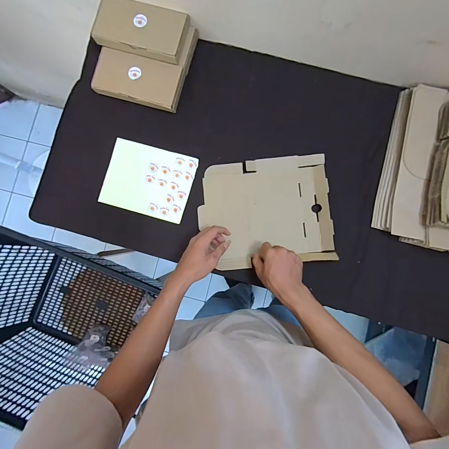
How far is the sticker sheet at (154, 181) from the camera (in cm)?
61.2
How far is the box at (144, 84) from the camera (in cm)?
60.0
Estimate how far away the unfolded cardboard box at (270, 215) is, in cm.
58.6
